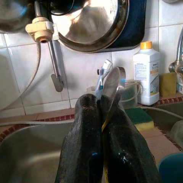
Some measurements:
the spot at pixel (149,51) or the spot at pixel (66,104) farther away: The spot at pixel (66,104)
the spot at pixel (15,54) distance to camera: 538 mm
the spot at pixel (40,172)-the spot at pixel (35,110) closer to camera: The spot at pixel (40,172)
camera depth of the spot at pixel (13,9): 399 mm
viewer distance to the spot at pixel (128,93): 523 mm
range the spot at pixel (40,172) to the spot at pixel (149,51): 559 mm
